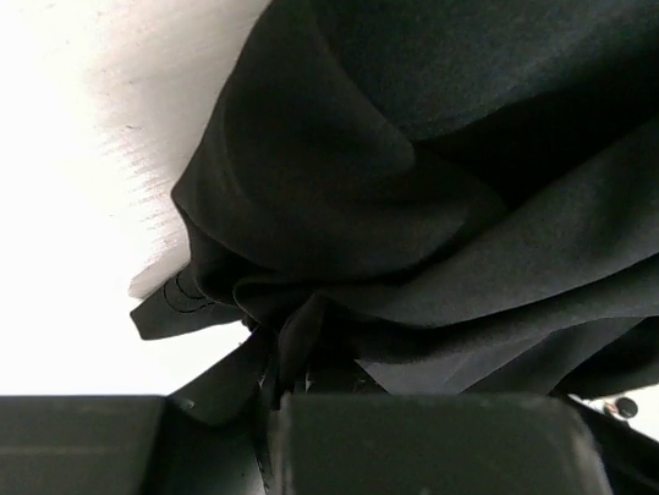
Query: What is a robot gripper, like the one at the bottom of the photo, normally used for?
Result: It is used for grasping and holding objects.
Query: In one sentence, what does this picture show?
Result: A close-up of crumpled black fabric at a gripper's dark jaws, above a bright white surface.
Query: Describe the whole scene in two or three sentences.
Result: Folded and bunched black cloth fills much of the view, with dark gripper jaws along the bottom edge. Behind it is a pale, brightly lit surface. A small part of something with dark round shapes shows near the lower right edge.
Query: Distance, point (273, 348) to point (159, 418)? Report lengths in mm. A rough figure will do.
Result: 69 millimeters
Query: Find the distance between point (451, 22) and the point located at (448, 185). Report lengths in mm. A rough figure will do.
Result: 35 millimeters
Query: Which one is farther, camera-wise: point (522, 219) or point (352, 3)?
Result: point (522, 219)
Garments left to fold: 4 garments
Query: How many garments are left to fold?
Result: 4 garments
